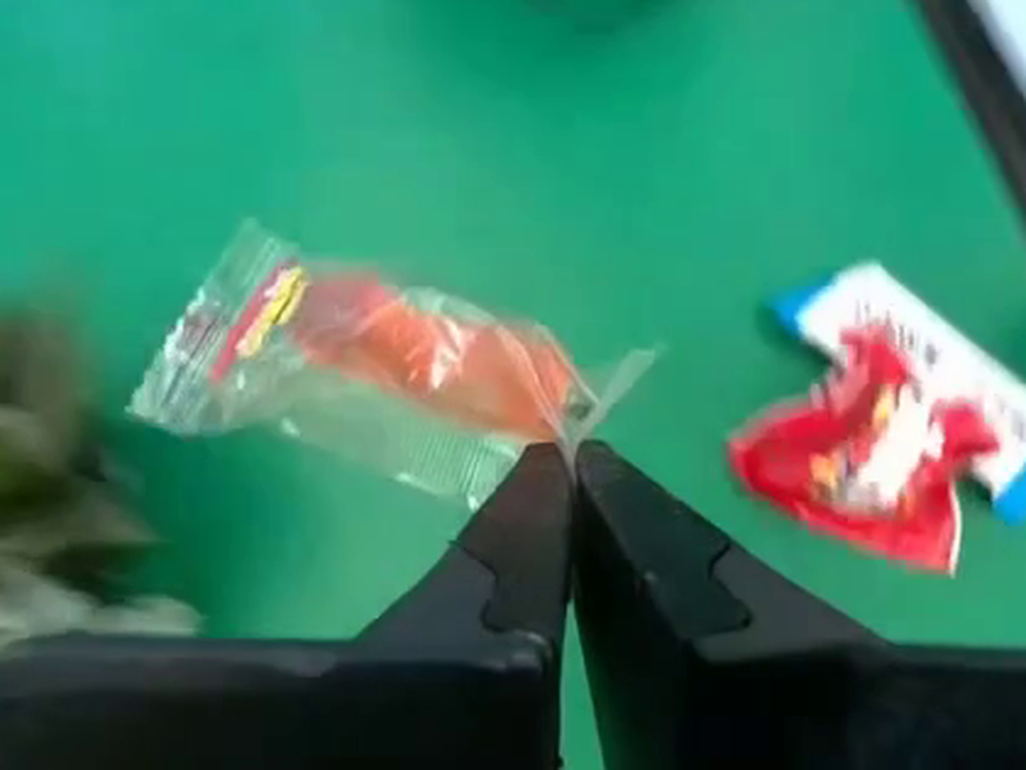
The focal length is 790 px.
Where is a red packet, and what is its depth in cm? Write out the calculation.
Position in the image: (856, 455)
Opposite edges: (806, 399), (960, 531)
Apparent span = √((960 − 806)² + (531 − 399)²) = 203 px
True span ≈ 5.5 cm
Distance = focal length × true span / apparent span = 790 × 5.5 / 203 = 21.4 cm
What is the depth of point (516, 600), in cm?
6.4
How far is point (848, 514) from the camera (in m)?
0.22
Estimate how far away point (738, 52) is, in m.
0.29
